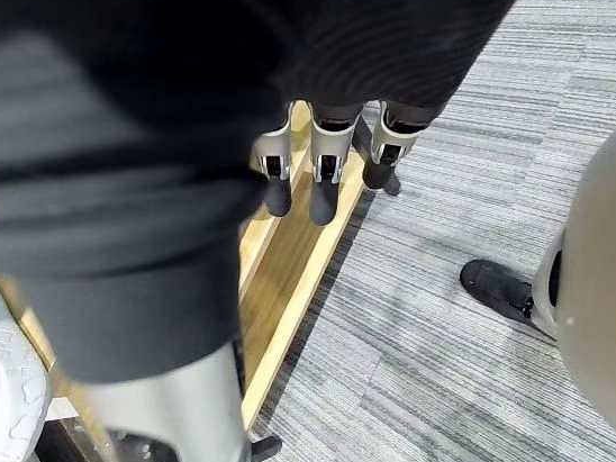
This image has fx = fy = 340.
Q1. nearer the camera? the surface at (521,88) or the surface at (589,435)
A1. The surface at (589,435)

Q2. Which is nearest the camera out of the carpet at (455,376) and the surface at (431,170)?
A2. The carpet at (455,376)

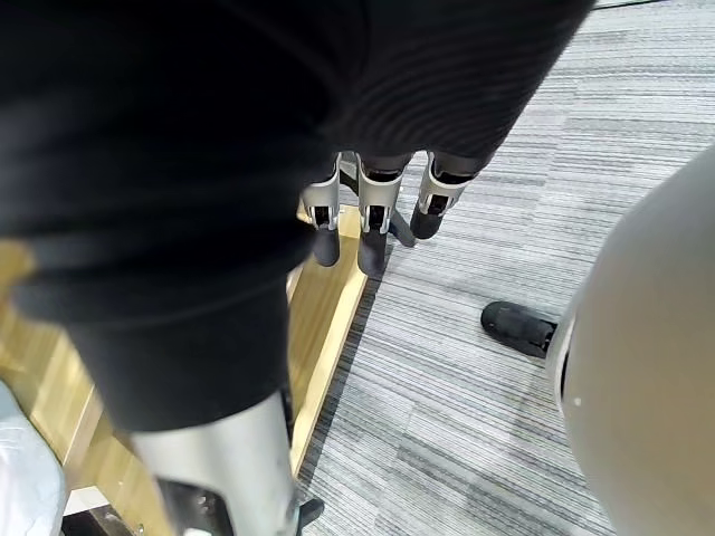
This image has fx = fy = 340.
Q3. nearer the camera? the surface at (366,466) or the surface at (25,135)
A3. The surface at (25,135)

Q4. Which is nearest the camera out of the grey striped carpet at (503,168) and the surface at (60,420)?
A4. The surface at (60,420)

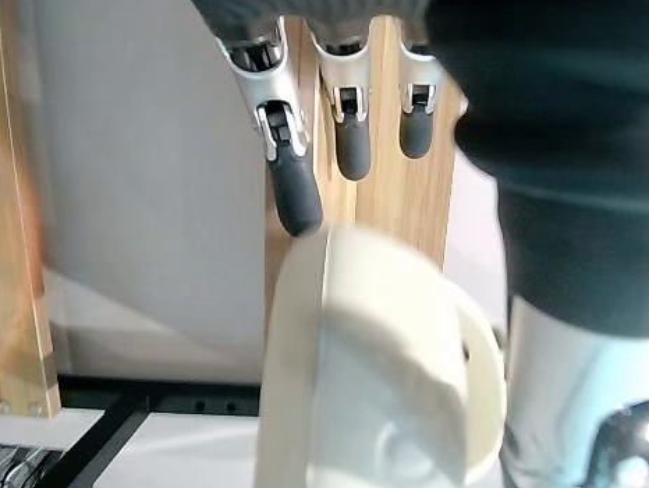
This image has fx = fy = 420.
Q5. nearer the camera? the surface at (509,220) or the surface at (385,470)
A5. The surface at (509,220)

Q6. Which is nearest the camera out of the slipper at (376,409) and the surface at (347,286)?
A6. The slipper at (376,409)

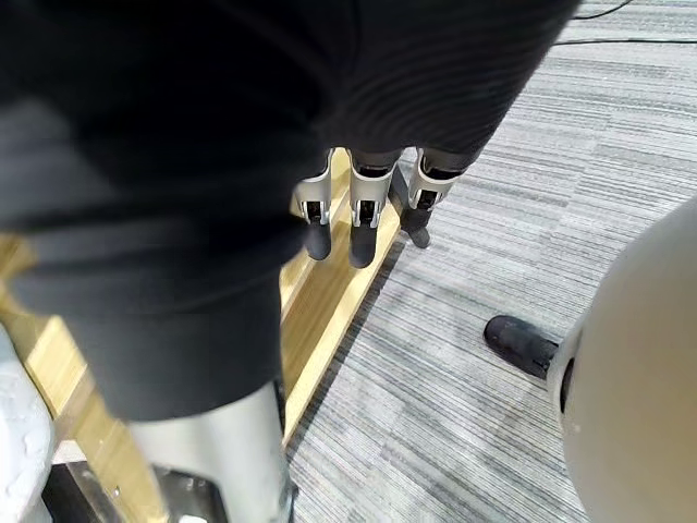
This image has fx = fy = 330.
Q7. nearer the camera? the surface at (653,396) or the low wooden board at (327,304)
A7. The surface at (653,396)

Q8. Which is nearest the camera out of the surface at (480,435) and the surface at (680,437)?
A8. The surface at (680,437)

